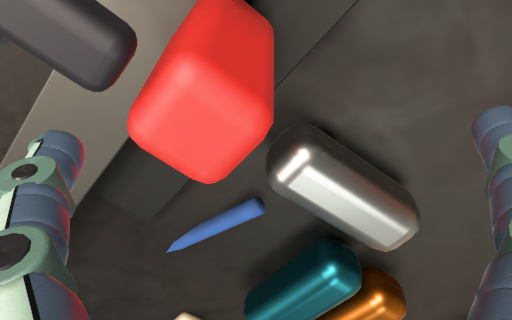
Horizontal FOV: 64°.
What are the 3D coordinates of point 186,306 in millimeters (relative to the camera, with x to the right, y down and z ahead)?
(-76, 161, 450)

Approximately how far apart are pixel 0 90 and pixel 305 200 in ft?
3.782

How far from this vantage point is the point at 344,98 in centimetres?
29.3

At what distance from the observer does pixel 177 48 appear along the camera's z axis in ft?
0.507

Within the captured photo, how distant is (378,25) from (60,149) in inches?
8.96

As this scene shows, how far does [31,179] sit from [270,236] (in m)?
0.316

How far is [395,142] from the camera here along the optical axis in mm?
314

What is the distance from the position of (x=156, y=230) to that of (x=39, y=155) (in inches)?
12.15

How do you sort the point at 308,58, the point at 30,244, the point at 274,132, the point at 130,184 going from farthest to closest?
the point at 130,184 > the point at 274,132 > the point at 308,58 > the point at 30,244

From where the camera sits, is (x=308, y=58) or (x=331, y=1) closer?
(x=331, y=1)

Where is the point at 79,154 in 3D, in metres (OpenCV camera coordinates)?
(-0.039, -0.001, 0.091)

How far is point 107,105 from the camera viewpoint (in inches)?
10.15

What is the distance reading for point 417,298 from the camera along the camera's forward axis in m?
0.426

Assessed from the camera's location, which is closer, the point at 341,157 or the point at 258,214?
the point at 341,157

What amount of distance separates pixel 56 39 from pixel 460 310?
1.503ft

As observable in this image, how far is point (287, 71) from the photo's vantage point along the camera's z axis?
0.270m

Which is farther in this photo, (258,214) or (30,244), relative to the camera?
(258,214)

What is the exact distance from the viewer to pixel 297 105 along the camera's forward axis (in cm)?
29.8

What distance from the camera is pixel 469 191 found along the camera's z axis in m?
0.339

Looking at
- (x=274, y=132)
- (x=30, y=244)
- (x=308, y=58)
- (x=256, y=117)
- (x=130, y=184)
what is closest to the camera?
(x=30, y=244)

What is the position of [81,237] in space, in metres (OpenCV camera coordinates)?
(-0.166, 0.074, 0.390)

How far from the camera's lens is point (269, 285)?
1.268 ft

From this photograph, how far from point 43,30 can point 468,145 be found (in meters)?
0.294
